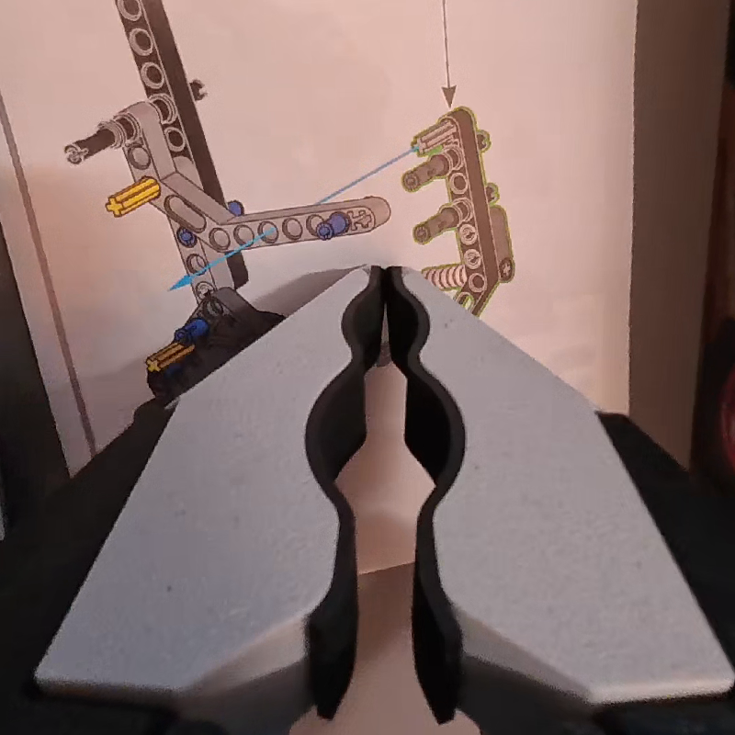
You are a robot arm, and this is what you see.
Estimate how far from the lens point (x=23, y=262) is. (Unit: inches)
roughly 5.5 inches
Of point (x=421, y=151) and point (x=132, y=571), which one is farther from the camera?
point (x=421, y=151)
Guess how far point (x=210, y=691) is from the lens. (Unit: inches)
roughly 2.6 inches
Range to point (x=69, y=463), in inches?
roughly 6.1 inches
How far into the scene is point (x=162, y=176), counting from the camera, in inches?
roughly 5.4 inches
